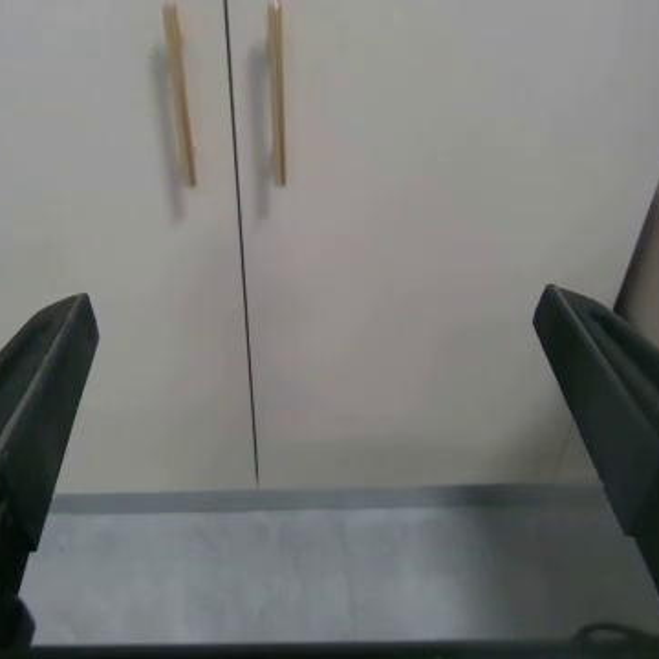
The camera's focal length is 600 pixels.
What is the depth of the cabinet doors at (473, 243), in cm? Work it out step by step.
Physical span ≈ 39.9 cm
Edge pixels: (244, 243), (634, 243)
Apparent span = 634 − 244 = 390 px
Distance = focal length × physical span / apparent span = 600 × 39.9 / 390 = 61.4 cm
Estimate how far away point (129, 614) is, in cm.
82.6
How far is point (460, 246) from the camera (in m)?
0.606
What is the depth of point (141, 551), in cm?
90.1
